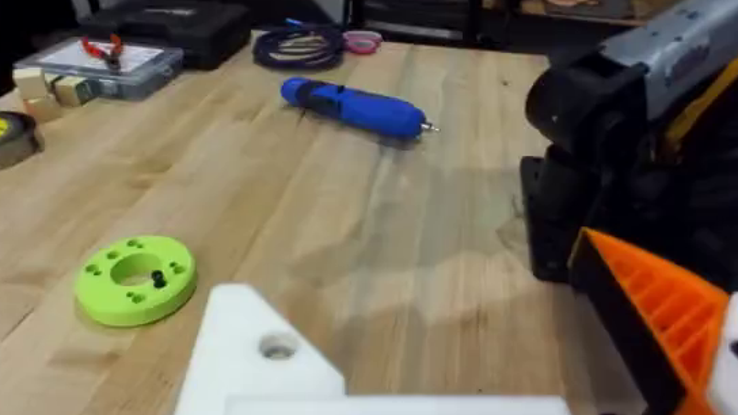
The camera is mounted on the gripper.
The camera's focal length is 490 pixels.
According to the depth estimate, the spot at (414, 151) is 59.3 centimeters from the camera.
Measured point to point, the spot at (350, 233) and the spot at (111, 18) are 60.0 centimeters apart.
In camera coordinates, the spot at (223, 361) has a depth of 12.2 centimeters.
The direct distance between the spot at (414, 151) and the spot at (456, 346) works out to 28.8 centimeters.
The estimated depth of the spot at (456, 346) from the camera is 35.9 centimeters.
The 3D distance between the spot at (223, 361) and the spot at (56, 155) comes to 54.1 centimeters.
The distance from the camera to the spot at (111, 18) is 77.7 centimeters.
